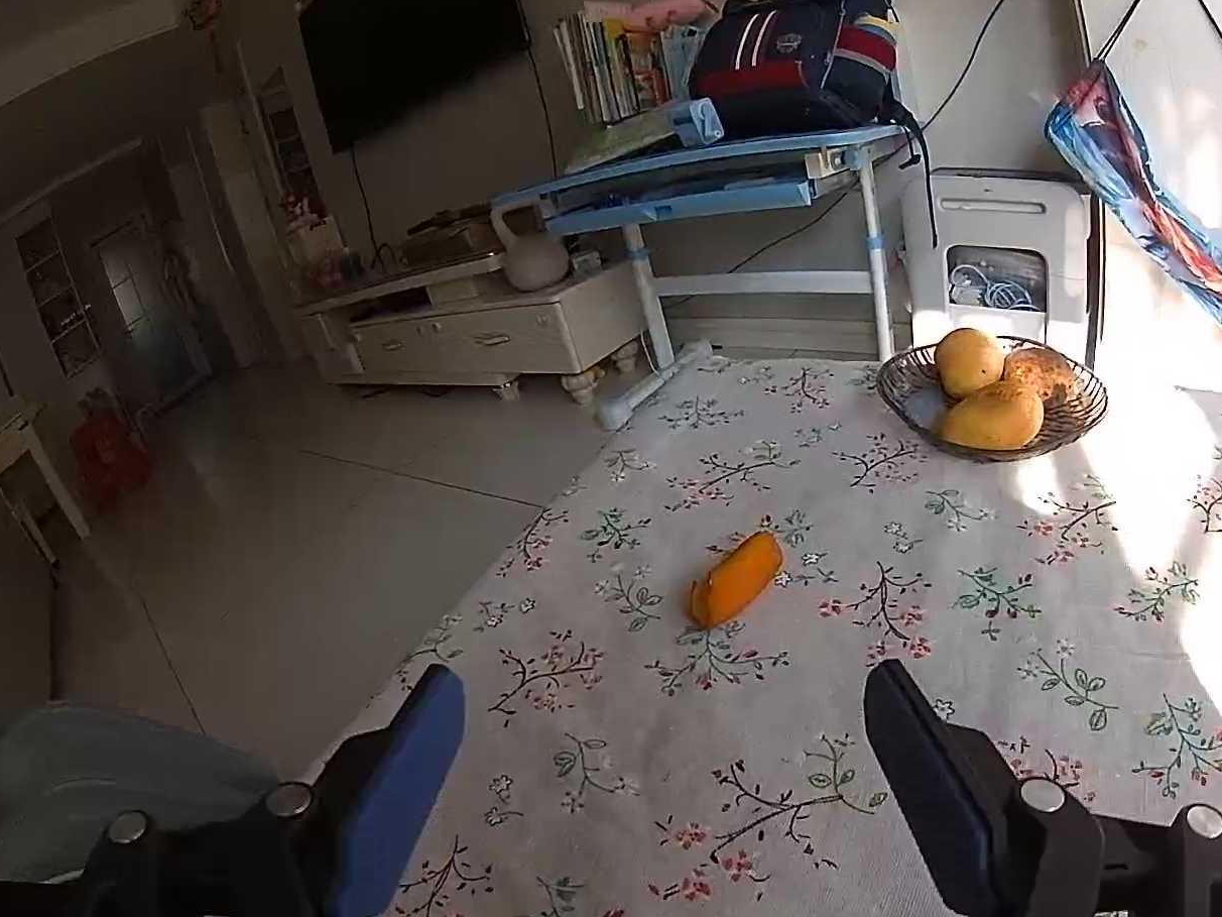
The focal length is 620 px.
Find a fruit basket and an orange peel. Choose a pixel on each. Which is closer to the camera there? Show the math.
Fruit basket: pixel (993, 397), depth ≈ 30.5 cm
Orange peel: pixel (736, 579), depth ≈ 26.1 cm
Depths: 26.1 < 30.5
Closer to the camera: orange peel
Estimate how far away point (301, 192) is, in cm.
230.4
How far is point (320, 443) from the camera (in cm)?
193.9
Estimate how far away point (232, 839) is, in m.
0.059
